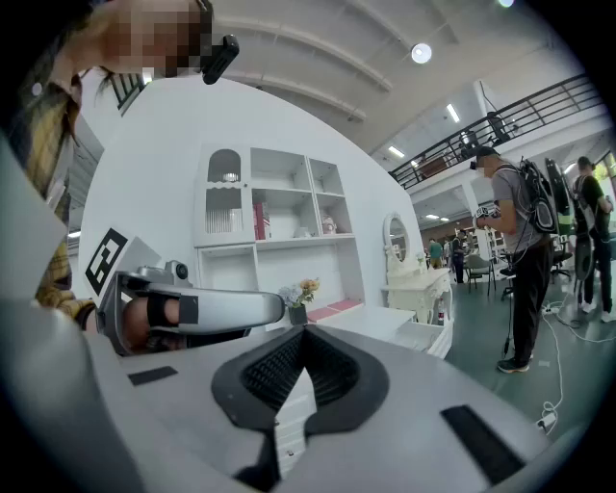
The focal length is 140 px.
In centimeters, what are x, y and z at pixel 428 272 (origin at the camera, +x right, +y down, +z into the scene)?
(149.1, 26.9, 149.0)

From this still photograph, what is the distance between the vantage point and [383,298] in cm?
138.8

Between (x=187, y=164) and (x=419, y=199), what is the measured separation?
4809 mm

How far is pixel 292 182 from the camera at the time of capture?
1.112 m

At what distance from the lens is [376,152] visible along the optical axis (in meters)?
4.586

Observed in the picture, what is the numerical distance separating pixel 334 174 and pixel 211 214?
94.2 cm

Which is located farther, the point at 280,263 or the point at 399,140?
the point at 399,140

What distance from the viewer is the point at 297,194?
0.901 meters

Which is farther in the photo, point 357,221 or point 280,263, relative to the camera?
point 357,221

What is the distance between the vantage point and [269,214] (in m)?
0.996

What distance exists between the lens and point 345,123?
148.70 inches

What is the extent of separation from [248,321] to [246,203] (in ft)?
2.414

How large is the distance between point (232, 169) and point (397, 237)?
1.926 meters

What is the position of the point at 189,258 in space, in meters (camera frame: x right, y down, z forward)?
(-0.686, 0.042, 0.699)

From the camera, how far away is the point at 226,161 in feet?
2.248

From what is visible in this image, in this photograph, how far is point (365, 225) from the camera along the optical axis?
1.428 metres

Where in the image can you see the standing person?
(520, 250)

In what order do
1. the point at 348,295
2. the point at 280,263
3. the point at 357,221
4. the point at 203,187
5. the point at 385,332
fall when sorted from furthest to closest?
1. the point at 357,221
2. the point at 348,295
3. the point at 280,263
4. the point at 203,187
5. the point at 385,332
